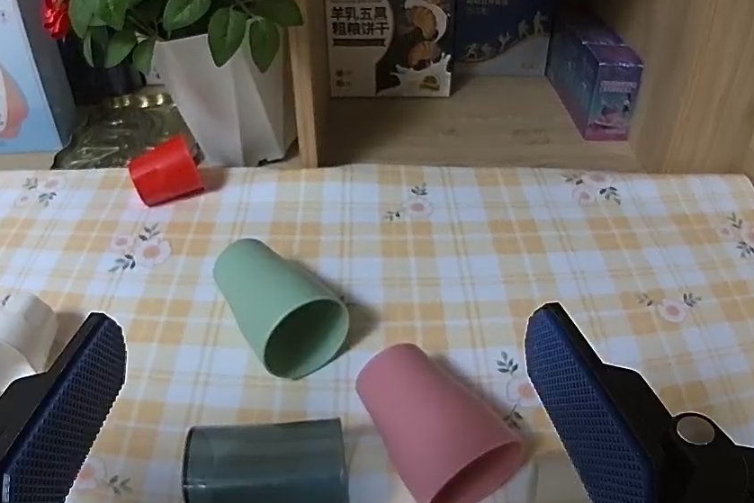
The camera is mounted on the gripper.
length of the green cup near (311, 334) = 11.5 cm.
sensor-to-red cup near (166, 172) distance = 54.6 cm.
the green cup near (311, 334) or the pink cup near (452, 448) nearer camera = The pink cup.
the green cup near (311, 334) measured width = 6.5 cm.
